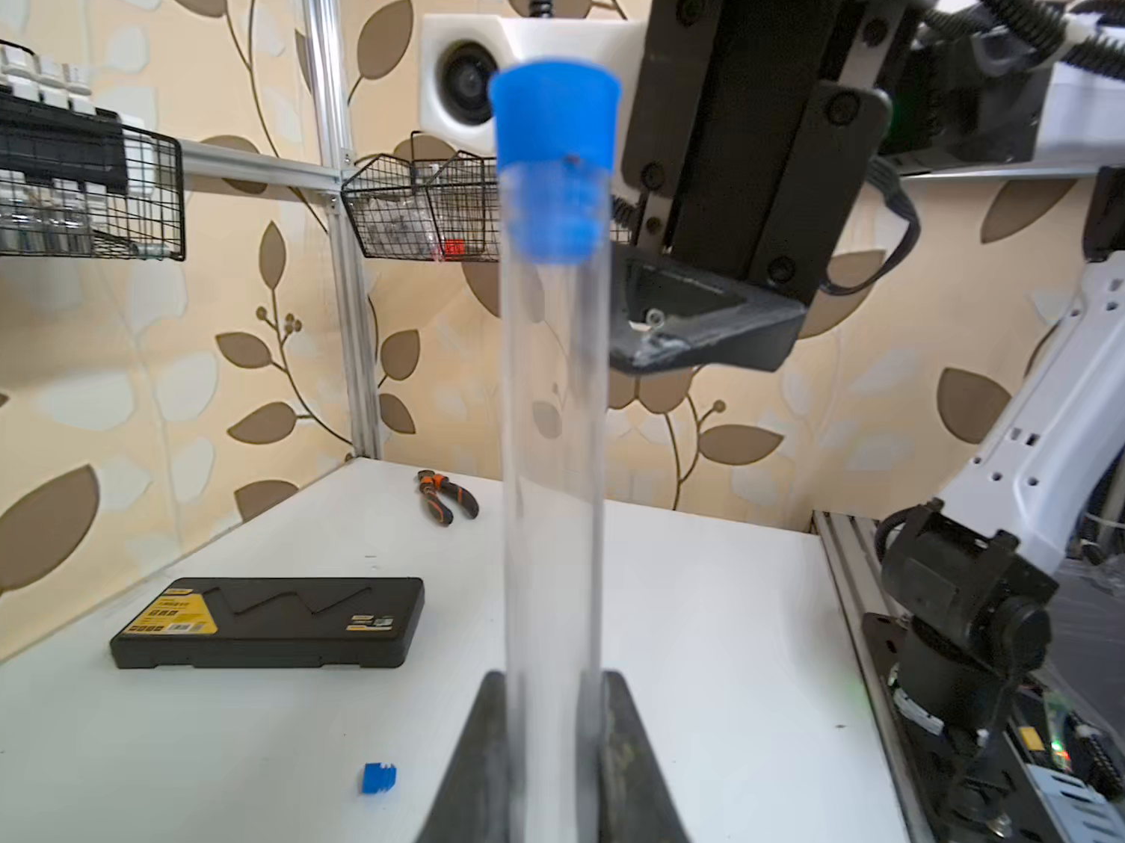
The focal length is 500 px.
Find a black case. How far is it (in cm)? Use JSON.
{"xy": [269, 624], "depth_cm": 43.6}
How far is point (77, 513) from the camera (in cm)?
50.0
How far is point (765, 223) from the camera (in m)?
0.15
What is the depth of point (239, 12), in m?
0.61
